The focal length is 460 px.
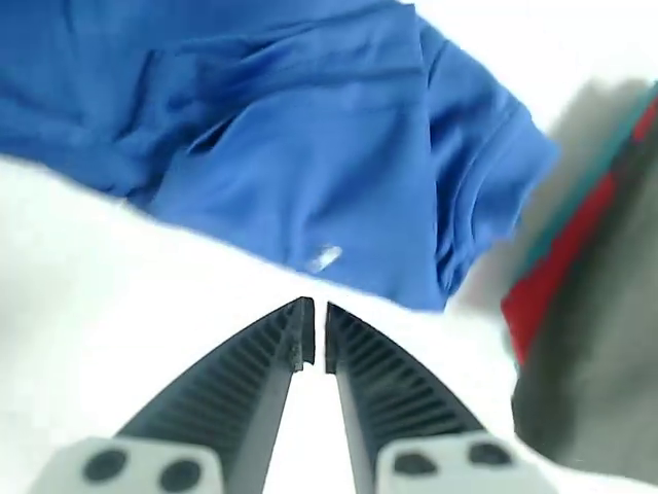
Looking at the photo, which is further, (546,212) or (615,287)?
(546,212)

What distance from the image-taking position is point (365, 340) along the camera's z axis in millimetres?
114

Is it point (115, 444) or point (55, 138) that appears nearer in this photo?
point (115, 444)

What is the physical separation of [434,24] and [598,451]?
0.173 m

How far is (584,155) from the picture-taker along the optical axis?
0.204 metres

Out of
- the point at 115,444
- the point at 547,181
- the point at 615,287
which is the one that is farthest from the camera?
the point at 547,181

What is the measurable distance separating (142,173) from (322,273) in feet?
0.276

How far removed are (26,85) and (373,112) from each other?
136 millimetres

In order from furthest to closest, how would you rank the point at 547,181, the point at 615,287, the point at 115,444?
1. the point at 547,181
2. the point at 615,287
3. the point at 115,444

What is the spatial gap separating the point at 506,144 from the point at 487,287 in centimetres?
7.0

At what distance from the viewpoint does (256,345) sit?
0.363 feet

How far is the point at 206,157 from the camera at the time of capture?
0.587ft

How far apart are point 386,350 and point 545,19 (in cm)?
15.9

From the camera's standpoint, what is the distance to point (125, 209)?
0.198 m

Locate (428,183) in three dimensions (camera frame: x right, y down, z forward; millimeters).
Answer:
(36, -26, 187)

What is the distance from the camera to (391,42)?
18.4cm

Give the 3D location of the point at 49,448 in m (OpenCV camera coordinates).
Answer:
(-0.140, 0.097, 0.223)

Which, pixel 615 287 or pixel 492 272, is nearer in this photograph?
pixel 615 287

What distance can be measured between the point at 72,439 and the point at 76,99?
158 mm

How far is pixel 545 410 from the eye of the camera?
0.171 m

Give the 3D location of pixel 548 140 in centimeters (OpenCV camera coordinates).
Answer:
(8.3, -4.2, 18.5)

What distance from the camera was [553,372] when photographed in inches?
6.74

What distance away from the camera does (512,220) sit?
0.189 meters
